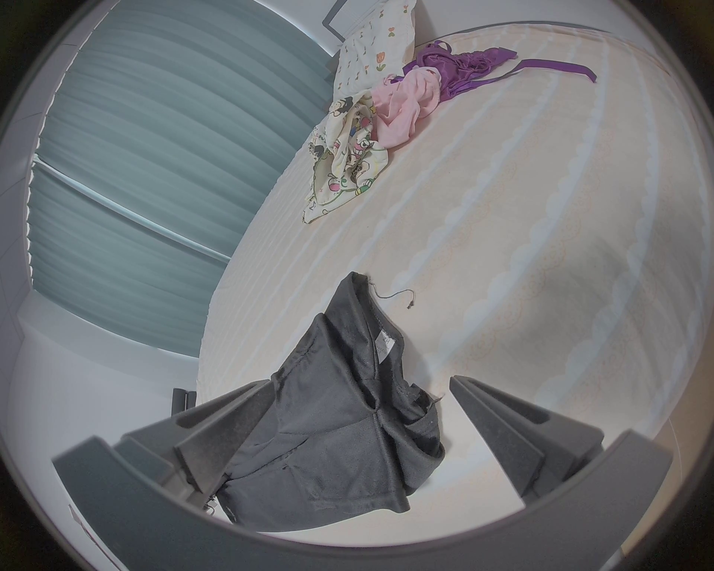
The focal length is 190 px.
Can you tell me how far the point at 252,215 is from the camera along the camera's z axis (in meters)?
1.392

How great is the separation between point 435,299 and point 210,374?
2.989 ft

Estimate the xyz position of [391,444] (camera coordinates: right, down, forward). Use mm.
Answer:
(28, 125, 125)

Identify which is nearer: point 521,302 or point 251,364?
point 521,302

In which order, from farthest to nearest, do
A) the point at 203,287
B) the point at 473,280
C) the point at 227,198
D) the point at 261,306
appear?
the point at 203,287 → the point at 227,198 → the point at 261,306 → the point at 473,280

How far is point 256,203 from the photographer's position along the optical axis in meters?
1.349

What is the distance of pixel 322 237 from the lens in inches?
13.23

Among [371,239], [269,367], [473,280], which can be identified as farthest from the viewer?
[269,367]

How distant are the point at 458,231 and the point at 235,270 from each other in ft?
3.375

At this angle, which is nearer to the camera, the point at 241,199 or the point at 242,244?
the point at 242,244

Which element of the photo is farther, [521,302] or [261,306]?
[261,306]

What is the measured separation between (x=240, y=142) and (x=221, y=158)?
0.175 meters

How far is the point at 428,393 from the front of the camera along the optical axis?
5.30 inches

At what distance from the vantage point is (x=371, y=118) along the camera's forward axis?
0.265 m

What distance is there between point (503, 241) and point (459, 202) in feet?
0.209

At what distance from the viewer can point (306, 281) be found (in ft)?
1.048

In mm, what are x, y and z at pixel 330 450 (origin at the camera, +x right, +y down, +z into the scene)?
(-26, 164, 156)

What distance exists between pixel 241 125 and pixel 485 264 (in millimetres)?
1635

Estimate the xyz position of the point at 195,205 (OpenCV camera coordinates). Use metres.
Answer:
(-1.226, -0.619, 1.137)

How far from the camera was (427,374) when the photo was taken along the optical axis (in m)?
0.142

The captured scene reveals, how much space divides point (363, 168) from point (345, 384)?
31.6 cm

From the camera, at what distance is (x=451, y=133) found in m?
0.210

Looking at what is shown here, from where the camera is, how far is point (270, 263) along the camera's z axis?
49.3cm
